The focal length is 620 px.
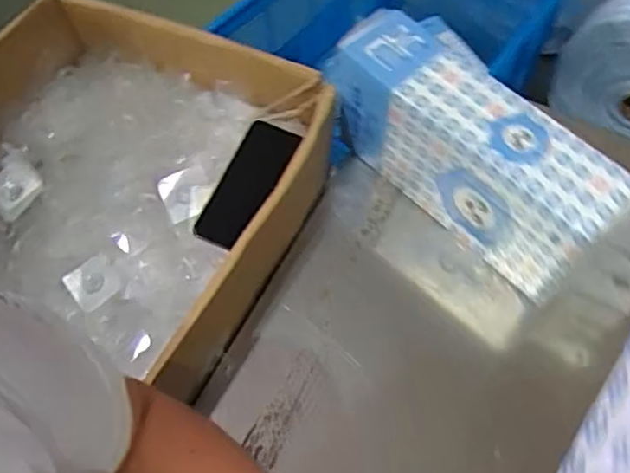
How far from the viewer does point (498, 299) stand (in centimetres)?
70.8

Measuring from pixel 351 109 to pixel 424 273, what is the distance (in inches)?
8.18

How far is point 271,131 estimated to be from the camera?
2.379ft

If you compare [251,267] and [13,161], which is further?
[13,161]

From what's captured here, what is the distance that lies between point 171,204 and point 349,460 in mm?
344

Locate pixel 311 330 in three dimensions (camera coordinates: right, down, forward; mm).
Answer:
(-3, 100, 660)

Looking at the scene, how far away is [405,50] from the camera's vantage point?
2.111ft

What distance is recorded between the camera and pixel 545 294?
0.65 m

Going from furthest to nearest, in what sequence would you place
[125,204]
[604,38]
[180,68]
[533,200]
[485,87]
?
1. [604,38]
2. [180,68]
3. [125,204]
4. [485,87]
5. [533,200]

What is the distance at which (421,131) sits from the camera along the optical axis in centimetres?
62.8

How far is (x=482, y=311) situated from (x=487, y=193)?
0.566ft

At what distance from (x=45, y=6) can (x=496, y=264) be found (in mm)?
605

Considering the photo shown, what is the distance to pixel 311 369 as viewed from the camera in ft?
2.10

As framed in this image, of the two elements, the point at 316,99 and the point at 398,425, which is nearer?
the point at 398,425

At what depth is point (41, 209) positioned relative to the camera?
30.41 inches

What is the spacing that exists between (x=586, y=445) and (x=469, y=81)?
17.27 inches

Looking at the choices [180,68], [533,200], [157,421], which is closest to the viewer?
[157,421]

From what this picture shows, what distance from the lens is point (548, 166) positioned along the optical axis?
57.2 cm

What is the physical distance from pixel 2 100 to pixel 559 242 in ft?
2.18

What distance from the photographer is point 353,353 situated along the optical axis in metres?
0.65

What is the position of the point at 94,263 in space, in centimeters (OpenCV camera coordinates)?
(-25.3, 3.1, 72.9)

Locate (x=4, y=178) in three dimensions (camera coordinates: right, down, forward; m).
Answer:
(-0.366, -0.068, 0.754)
